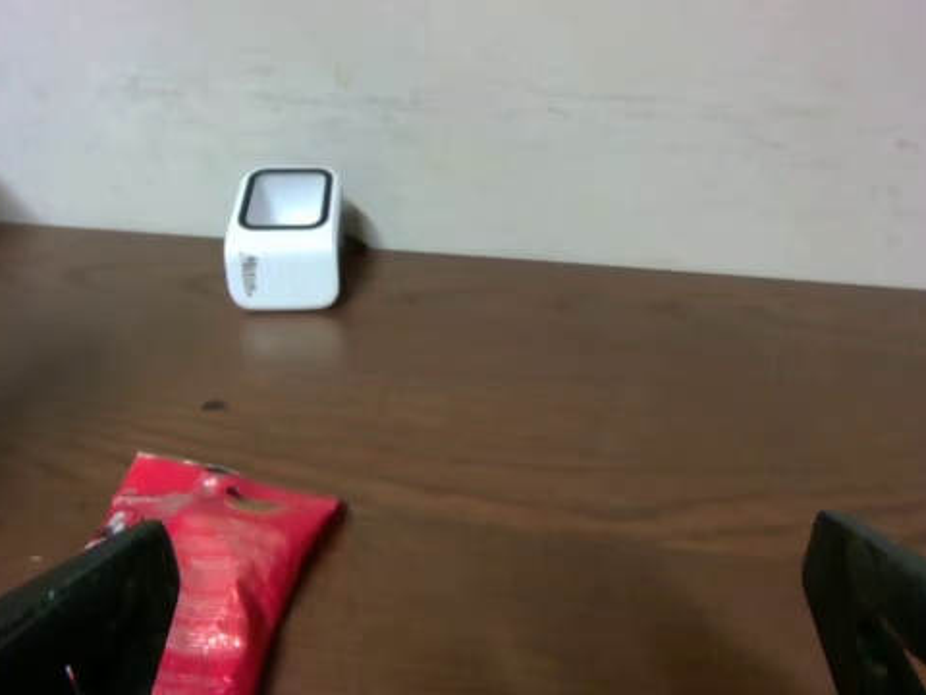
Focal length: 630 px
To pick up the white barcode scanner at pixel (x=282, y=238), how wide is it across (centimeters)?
Approx. 8.6 centimeters.

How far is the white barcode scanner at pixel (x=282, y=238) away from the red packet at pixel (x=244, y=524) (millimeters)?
Approx. 266 millimeters.

